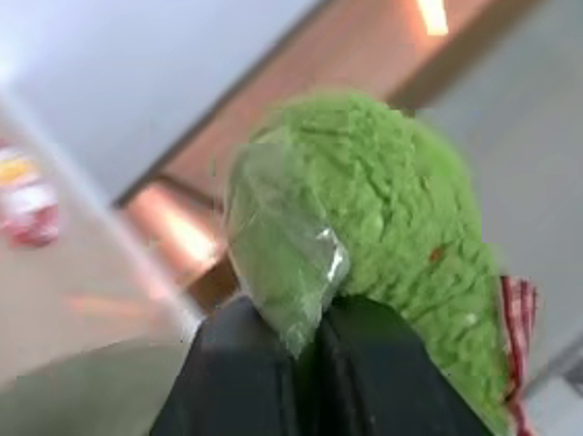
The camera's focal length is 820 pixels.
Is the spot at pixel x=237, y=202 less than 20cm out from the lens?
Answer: Yep
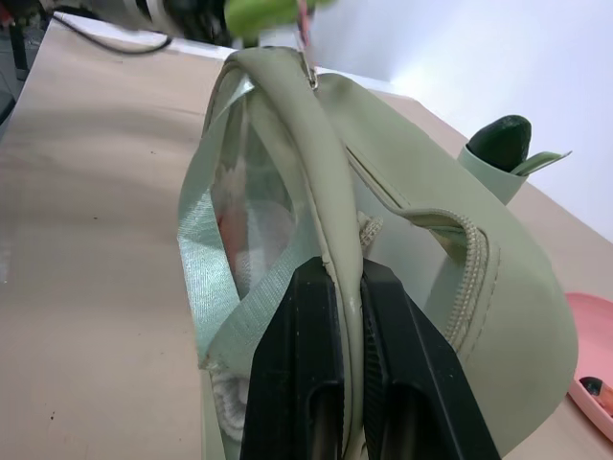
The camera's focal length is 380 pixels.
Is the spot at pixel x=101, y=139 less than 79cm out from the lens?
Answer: Yep
